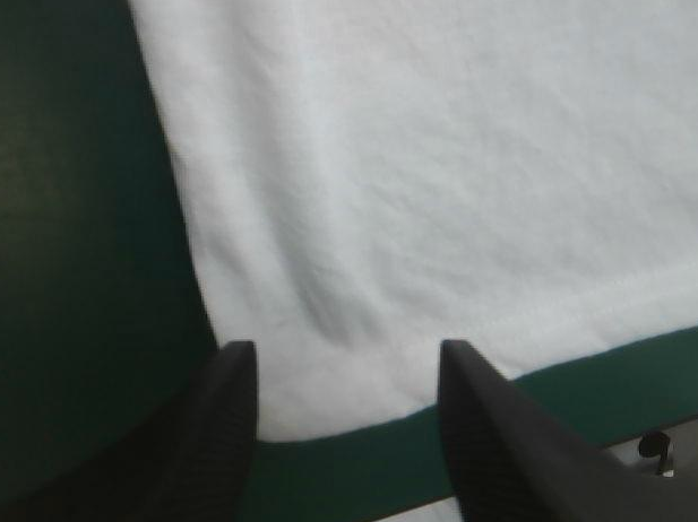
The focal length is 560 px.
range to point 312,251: 0.147 m.
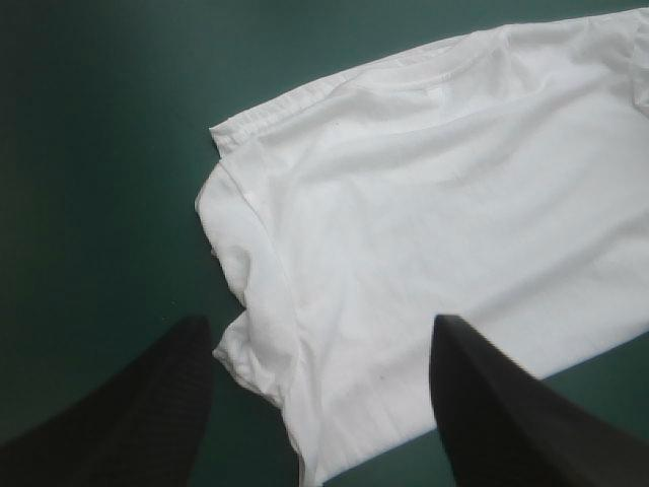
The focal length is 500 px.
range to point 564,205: 0.425 m.
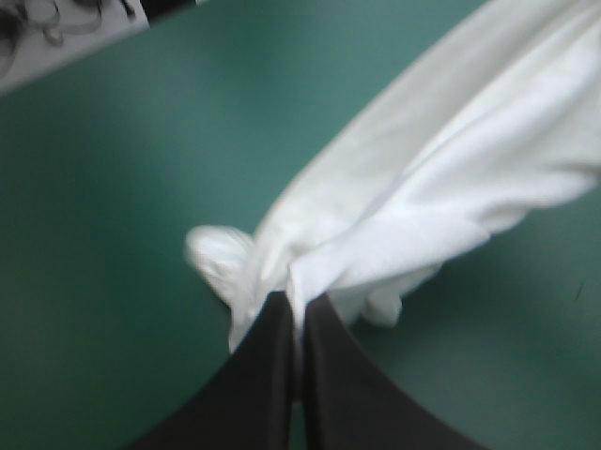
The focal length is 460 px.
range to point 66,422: 0.405 m.
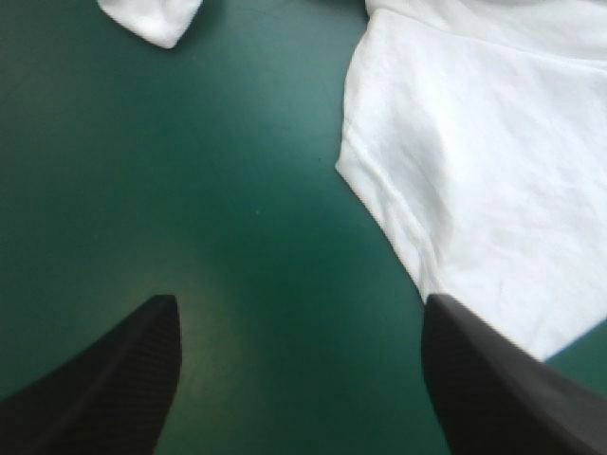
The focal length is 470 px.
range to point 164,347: 0.107 m.
